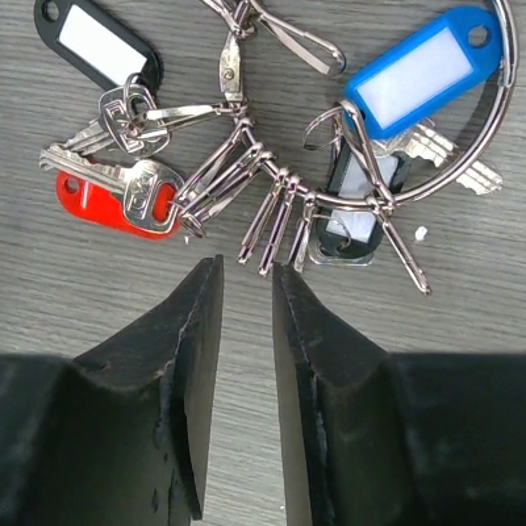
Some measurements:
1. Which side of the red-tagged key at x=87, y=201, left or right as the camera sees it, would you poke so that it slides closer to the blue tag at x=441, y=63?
left
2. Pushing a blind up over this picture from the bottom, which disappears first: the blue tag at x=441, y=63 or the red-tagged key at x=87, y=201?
the red-tagged key
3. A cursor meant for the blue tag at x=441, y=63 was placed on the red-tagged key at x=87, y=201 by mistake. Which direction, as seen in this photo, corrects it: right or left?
right
